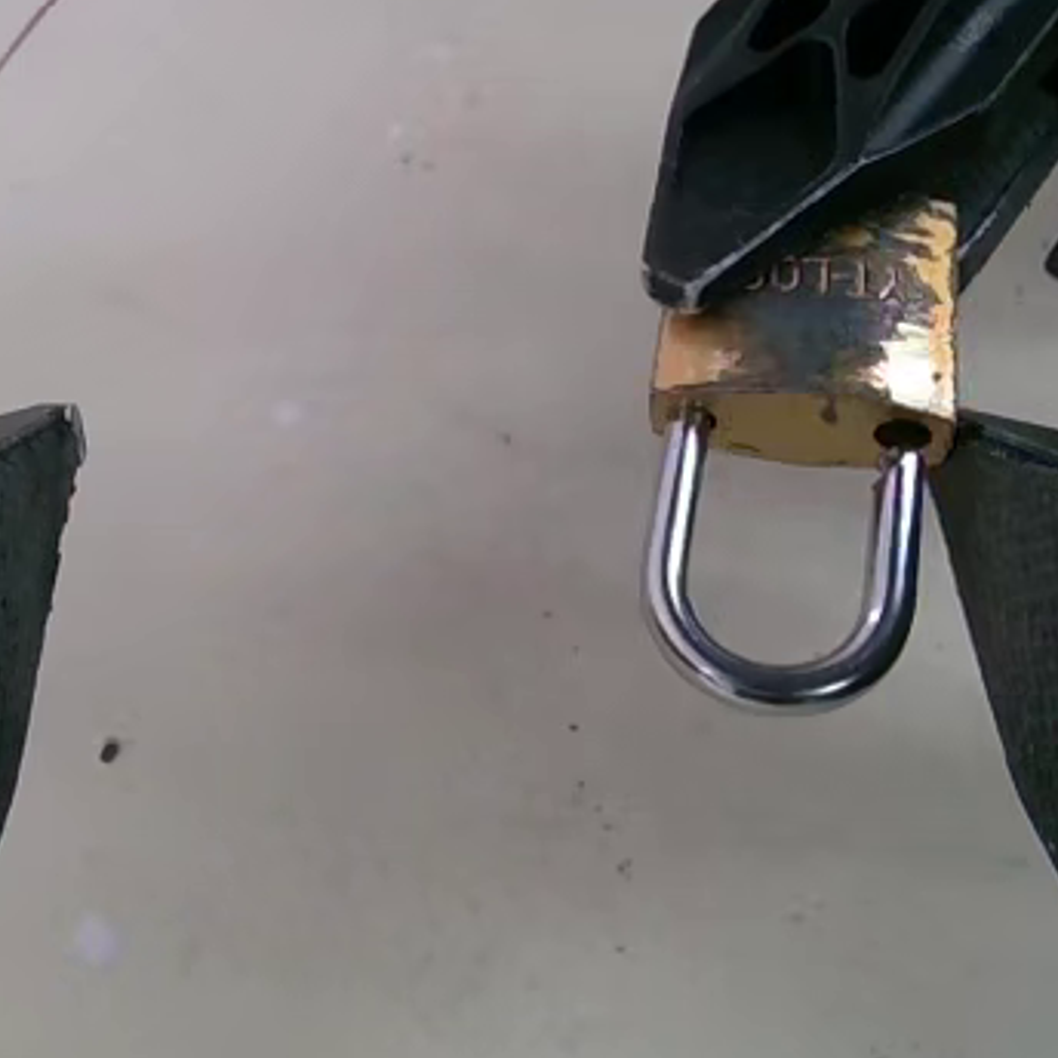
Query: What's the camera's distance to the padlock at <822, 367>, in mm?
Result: The padlock at <822, 367> sits about 95 mm away.
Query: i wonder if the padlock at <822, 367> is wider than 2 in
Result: no
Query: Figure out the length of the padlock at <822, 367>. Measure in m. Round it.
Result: around 0.04 m
